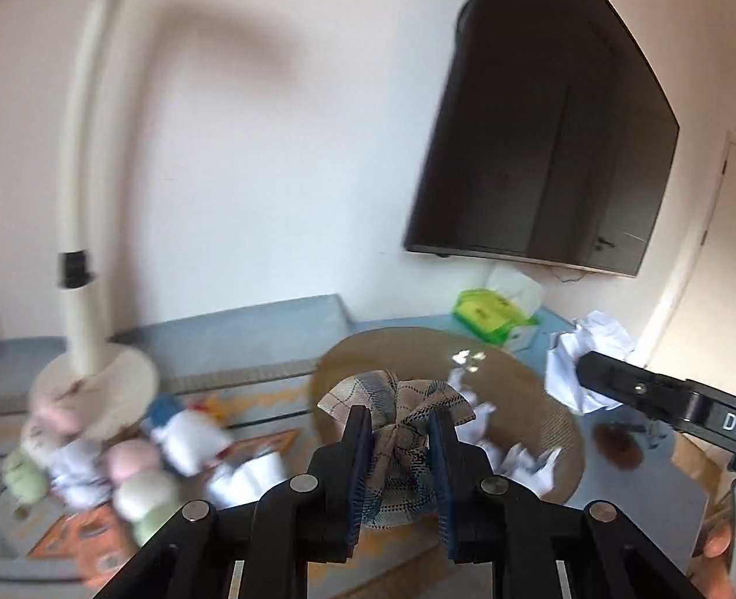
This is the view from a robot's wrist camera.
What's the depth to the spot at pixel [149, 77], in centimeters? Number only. 26.7
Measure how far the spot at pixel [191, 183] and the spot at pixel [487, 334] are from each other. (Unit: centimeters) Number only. 50.8
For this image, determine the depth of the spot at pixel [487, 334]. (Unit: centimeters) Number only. 59.3
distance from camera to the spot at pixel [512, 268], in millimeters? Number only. 635
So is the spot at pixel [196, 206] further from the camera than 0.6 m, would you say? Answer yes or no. no
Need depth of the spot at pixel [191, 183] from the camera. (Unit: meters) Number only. 0.351
